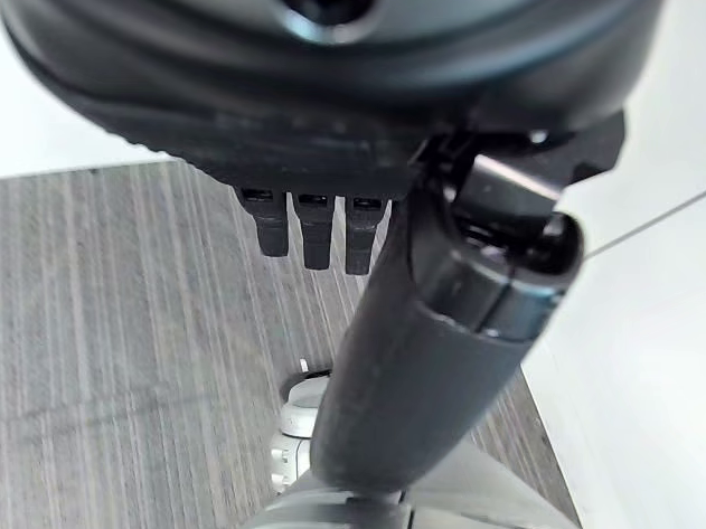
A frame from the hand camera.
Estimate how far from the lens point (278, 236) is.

141 mm

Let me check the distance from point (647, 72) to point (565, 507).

669 mm

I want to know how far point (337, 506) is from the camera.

88 mm

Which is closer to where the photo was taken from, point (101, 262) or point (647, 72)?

point (647, 72)

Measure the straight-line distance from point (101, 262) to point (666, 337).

888 mm

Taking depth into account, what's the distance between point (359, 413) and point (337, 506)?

37 mm

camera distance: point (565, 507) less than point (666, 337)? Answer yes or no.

no

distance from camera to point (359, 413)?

71 mm

